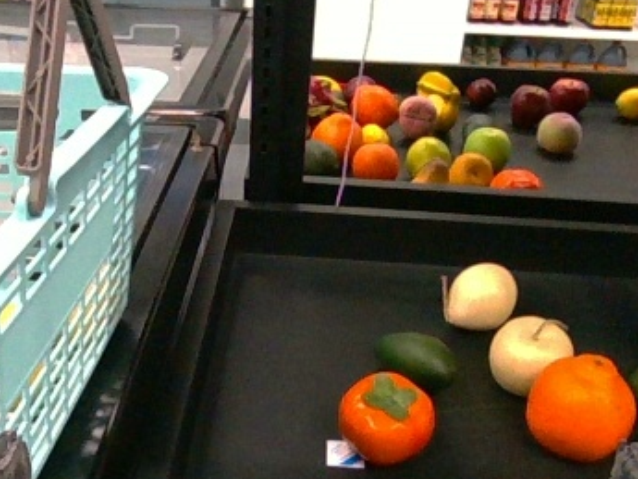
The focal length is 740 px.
Q1. What's the depth to the persimmon at (389, 415)? Tell me briefly.
A1. Along the camera's viewing axis, the persimmon at (389, 415) is 65.4 centimeters out.

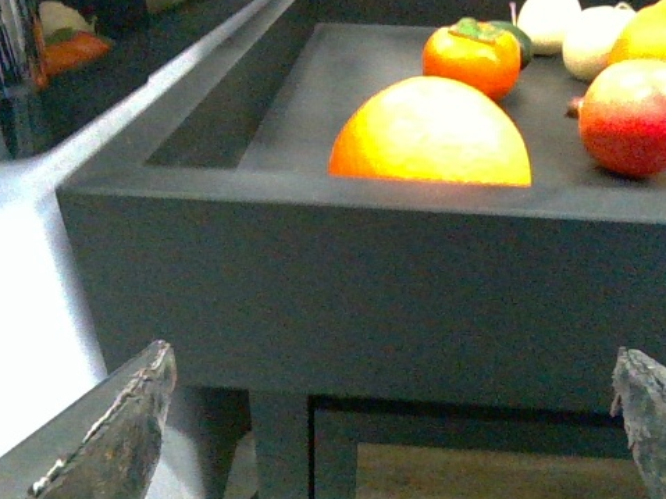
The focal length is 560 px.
Q2. What's the depth to the lip at (428, 299)? Tell me briefly.
A2. Along the camera's viewing axis, the lip at (428, 299) is 19.7 centimeters out.

